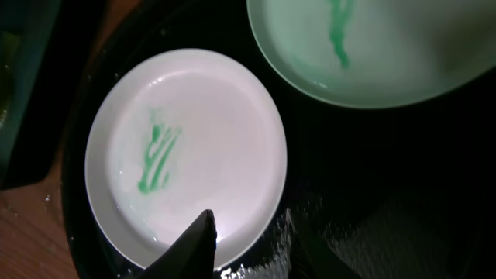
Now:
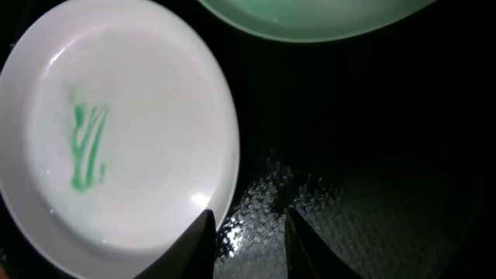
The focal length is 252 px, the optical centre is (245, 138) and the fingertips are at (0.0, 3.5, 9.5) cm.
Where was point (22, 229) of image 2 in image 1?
[95, 216]
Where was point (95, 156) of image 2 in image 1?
[162, 167]
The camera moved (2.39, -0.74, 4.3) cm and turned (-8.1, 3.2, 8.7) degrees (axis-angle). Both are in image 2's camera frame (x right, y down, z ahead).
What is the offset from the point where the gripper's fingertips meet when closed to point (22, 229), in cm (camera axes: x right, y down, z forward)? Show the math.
Same point in image 1: (95, 216)
Lens distortion: small
With the camera's turn undone = (95, 216) rotated by (8.1, -3.2, -8.7) degrees = (93, 203)
Disparity in x = 93 - 22 = 71 px
Pixels from centre = 93 - 245 = -152 px
Depth = (focal length * move right - pixels from centre * move ahead) / disparity = (252 * 2.39 - (-152) * 4.3) / 71 = (602.28 - (-653.6)) / 71 = 1255.88 / 71 = 17.7 cm
Right of the camera: about -15.9 cm
Down from the camera: about 6.4 cm
From the fingertips = (right, down, depth) - fingertips = (-15.9, 6.4, 17.7) - (0.0, 3.5, 9.5) = (-15.9, 2.9, 8.2) cm
Between the fingers? no
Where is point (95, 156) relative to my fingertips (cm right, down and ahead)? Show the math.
Same point in image 1: (162, 167)
Lens distortion: small
With the camera's turn undone = (162, 167) rotated by (8.1, -3.2, -8.7) degrees = (150, 145)
Disparity in x = 150 - 95 = 55 px
Pixels from centre = 150 - 245 = -95 px
Depth = (focal length * move right - pixels from centre * move ahead) / disparity = (252 * 2.39 - (-95) * 4.3) / 55 = (602.28 - (-408.5)) / 55 = 1010.78 / 55 = 18.4 cm
Right of the camera = (x - centre x) * depth / focal length = (95 - 245) * 18.4 / 252 = -11.0 cm
Down from the camera = (y - centre y) * depth / focal length = (156 - 138) * 18.4 / 252 = 1.3 cm
From the fingertips = (right, down, depth) - fingertips = (-11.0, 1.3, 18.4) - (0.0, 3.5, 9.5) = (-11.0, -2.2, 8.9) cm
Between the fingers? no
